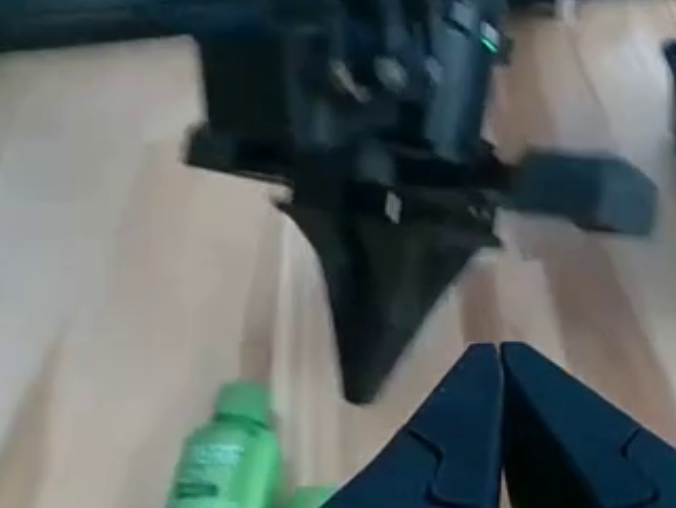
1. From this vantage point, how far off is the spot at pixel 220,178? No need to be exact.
0.40 m
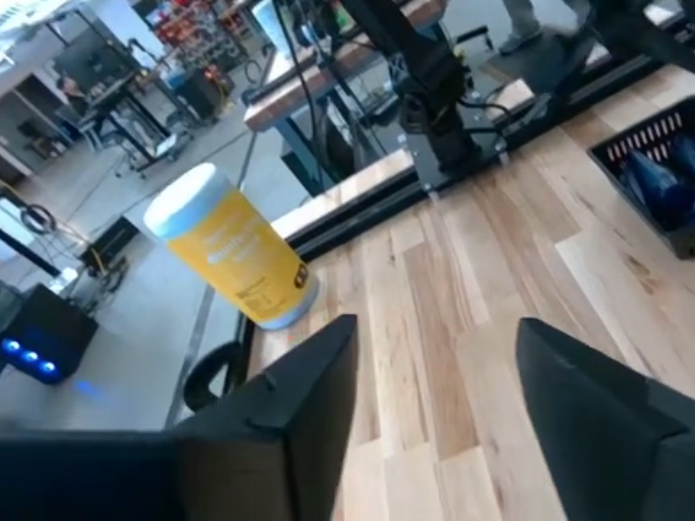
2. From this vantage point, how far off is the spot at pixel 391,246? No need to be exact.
0.63 m
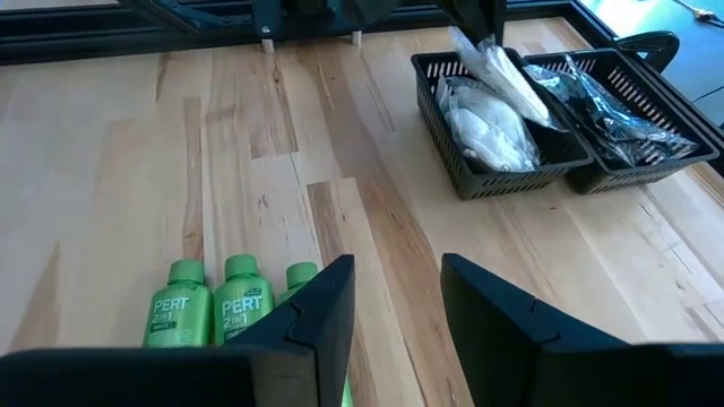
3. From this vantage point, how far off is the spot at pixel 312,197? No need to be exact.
0.32 m
